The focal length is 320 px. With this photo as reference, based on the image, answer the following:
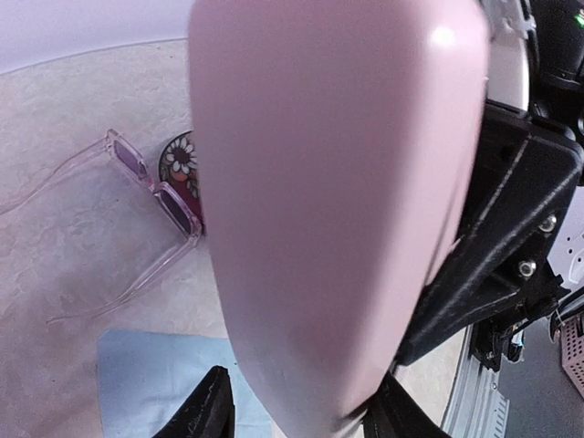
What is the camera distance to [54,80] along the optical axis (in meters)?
0.326

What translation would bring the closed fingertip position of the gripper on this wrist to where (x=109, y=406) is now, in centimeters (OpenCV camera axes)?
(-13.1, 8.2, 8.1)

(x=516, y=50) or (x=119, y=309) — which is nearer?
(x=516, y=50)

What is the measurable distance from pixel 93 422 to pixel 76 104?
0.352 meters

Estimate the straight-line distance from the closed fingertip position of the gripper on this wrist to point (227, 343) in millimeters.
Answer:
175

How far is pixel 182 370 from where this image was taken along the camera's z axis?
0.220 m

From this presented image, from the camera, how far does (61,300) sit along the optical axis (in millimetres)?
202

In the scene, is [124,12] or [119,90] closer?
[119,90]

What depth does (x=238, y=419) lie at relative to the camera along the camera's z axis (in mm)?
215

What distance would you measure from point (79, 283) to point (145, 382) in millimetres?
95

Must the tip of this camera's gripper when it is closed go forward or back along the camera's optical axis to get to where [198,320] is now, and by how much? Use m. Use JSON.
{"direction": "forward", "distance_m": 0.158}

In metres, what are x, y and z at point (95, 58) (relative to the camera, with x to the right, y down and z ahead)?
(-0.305, -0.248, 0.390)

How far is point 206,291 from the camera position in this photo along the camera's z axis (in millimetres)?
273

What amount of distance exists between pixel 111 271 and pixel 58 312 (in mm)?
59

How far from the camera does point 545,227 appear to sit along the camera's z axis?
79 mm

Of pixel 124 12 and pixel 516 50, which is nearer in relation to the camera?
pixel 516 50

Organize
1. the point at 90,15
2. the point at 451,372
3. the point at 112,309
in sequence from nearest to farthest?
the point at 112,309 < the point at 451,372 < the point at 90,15

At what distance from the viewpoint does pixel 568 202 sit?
70mm

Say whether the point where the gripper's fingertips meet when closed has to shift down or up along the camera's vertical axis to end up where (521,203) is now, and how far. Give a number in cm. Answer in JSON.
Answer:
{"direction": "up", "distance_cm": 5.5}

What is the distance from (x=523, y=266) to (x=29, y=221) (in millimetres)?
341

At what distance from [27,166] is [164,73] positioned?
0.274 metres

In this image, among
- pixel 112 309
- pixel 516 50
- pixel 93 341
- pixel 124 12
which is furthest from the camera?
pixel 124 12

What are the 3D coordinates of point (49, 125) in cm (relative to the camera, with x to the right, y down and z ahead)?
(-27.9, -10.8, 28.6)

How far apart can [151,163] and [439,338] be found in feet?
1.087

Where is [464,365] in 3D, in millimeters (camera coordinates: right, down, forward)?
(230, 196, 361)

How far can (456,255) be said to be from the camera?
0.241 feet

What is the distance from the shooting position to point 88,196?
266 millimetres
